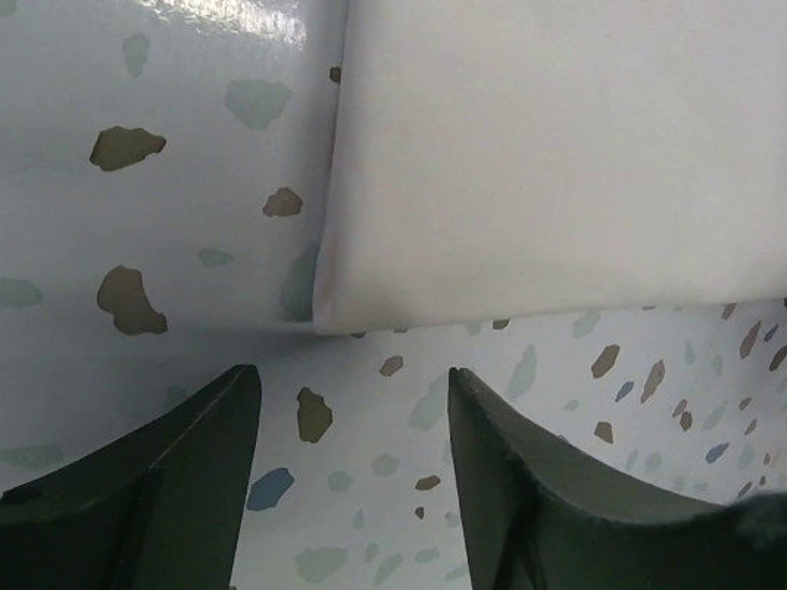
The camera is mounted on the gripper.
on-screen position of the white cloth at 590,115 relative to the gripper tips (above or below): Above.
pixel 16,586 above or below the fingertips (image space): Below.
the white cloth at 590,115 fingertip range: 0.109 m.
